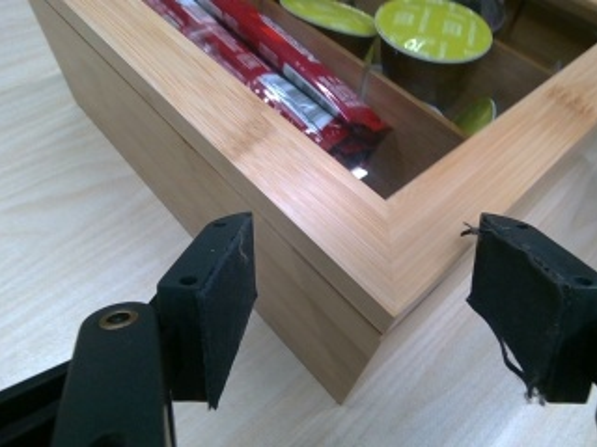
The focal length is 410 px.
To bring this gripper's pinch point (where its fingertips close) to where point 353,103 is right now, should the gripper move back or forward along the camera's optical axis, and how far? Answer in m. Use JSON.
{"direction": "forward", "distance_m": 0.048}

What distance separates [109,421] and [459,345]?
15.9 cm

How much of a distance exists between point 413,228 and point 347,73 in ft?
0.30

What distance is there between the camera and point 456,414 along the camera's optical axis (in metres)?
0.16

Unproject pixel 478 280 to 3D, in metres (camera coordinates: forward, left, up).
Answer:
(0.091, -0.042, -0.013)

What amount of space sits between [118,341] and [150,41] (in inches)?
4.58

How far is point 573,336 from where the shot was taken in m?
0.07

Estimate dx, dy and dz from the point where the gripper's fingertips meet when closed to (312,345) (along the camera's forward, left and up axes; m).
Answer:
(0.033, 0.014, -0.037)

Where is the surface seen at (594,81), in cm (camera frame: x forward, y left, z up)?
(14.7, -11.5, 5.6)

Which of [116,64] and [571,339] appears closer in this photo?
[571,339]

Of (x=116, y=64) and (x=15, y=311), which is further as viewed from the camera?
(x=15, y=311)

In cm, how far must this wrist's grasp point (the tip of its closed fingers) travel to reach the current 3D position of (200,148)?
5.9

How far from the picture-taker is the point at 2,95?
25.3cm

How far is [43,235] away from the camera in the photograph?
19.7cm

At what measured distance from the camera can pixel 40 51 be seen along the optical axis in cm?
28.1

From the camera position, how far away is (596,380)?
2.55 inches

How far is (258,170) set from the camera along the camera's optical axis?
0.367ft

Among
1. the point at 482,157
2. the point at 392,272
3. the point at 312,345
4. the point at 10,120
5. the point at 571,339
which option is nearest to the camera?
the point at 571,339

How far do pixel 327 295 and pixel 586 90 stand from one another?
12.7cm

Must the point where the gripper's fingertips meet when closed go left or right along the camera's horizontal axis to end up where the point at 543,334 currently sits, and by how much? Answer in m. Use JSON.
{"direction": "right", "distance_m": 0.025}

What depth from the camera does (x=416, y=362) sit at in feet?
0.55

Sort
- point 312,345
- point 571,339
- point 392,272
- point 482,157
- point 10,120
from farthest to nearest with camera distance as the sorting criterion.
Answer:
point 10,120 → point 312,345 → point 482,157 → point 392,272 → point 571,339

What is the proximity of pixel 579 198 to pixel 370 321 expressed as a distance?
204 mm

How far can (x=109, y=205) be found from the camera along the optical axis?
0.685ft

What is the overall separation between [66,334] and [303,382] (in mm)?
98

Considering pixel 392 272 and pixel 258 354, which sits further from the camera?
pixel 258 354

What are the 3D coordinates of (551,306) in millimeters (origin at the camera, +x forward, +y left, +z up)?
(68, -45, -15)
